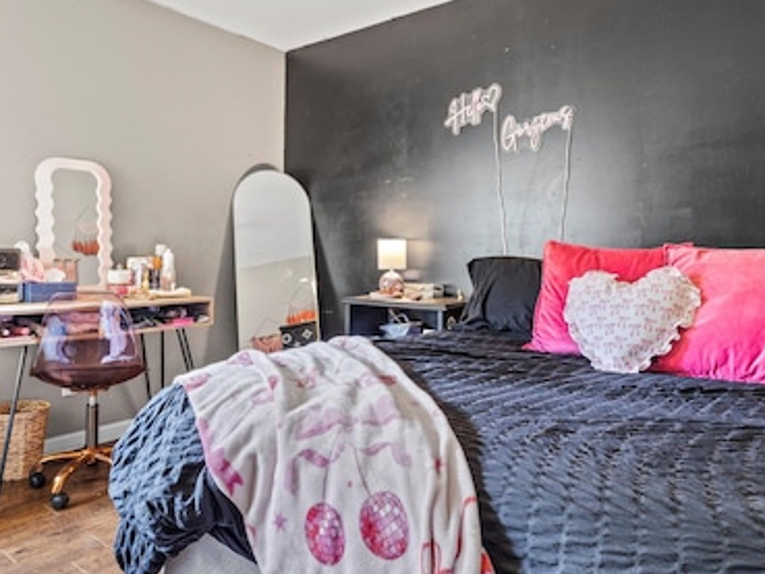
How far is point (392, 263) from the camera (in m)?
3.543
